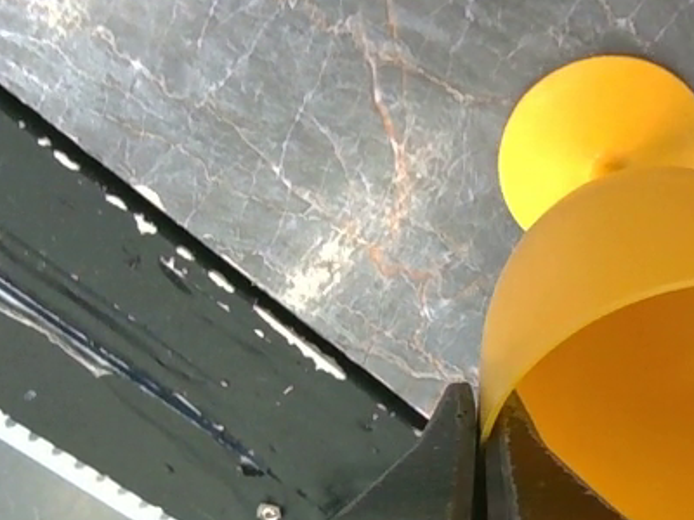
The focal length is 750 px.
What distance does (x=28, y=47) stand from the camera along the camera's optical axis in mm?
273

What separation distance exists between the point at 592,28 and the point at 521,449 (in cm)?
18.2

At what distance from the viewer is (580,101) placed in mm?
246

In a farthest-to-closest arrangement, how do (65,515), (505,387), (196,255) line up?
(65,515) → (196,255) → (505,387)

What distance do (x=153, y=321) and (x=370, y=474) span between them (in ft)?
0.362

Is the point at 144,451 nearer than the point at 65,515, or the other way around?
the point at 144,451

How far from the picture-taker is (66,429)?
1.099 feet

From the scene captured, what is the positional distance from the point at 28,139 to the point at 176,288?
0.070 meters

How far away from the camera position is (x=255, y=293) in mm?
301

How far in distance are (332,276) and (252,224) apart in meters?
0.035

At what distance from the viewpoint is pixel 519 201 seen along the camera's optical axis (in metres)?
0.261

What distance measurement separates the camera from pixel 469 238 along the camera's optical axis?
0.277m

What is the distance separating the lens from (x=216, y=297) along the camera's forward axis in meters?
0.302

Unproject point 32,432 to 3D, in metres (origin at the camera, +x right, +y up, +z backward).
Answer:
(-0.129, -0.073, -0.340)

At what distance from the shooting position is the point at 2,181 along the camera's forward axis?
0.294 m

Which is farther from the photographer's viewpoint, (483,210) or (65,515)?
(65,515)

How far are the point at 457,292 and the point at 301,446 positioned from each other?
100 mm

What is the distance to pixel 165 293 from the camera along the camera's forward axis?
304 millimetres

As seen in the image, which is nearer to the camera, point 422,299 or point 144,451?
point 422,299

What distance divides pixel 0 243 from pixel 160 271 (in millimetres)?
57

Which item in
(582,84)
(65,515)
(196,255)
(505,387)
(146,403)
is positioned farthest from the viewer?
(65,515)

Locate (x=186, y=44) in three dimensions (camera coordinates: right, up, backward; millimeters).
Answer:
(-50, 70, -265)

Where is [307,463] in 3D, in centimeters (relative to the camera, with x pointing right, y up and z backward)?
(-1.6, -8.9, -32.9)
